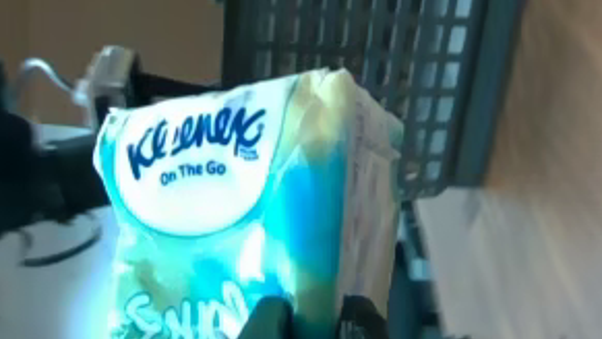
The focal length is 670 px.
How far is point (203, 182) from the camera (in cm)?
10.3
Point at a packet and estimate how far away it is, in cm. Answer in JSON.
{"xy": [247, 172], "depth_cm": 9.8}
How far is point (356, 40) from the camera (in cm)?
62.5
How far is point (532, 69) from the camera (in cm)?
57.3
